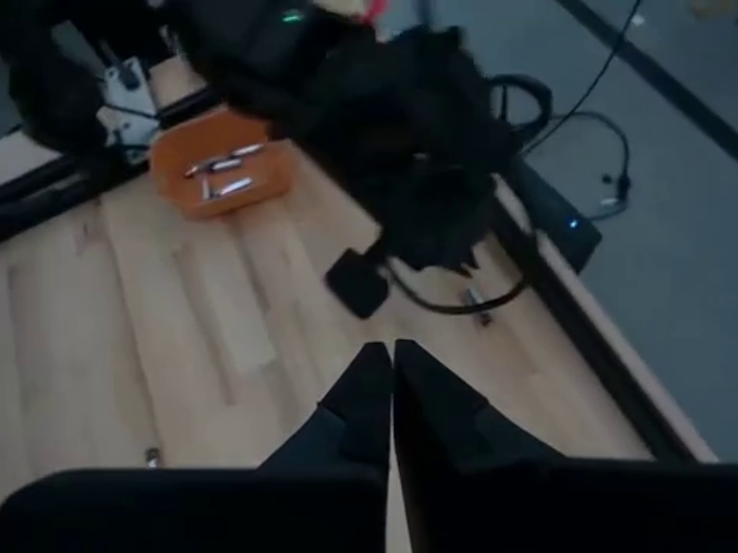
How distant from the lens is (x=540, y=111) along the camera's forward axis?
1.682 m

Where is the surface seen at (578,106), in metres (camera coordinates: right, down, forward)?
(0.672, -0.548, 1.668)

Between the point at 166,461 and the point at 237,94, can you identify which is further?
the point at 166,461

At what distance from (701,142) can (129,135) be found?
5.285 feet

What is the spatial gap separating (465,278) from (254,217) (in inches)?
9.64

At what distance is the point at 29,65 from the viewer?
0.430m

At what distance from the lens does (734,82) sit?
1639 millimetres

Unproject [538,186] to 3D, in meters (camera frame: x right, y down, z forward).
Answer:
(0.316, -0.169, 0.968)

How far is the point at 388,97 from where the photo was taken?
0.277m

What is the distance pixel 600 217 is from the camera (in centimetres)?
148.5

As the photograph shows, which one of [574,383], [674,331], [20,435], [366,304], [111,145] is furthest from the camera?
[674,331]

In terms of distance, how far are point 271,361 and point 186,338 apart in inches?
3.87

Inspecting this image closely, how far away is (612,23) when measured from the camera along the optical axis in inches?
71.64

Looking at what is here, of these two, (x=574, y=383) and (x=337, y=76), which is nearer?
(x=337, y=76)

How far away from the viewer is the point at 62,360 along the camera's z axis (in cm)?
51.7

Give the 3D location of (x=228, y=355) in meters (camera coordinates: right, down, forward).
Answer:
(-0.143, 0.080, 0.500)

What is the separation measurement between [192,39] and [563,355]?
39.3cm

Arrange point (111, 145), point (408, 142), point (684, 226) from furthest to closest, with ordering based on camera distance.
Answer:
point (684, 226) > point (111, 145) > point (408, 142)

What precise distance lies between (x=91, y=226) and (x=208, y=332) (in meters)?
0.226

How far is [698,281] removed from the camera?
136.8cm

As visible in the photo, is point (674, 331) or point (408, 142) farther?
point (674, 331)

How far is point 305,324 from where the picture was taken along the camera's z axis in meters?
0.506

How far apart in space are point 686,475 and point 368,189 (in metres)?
0.318
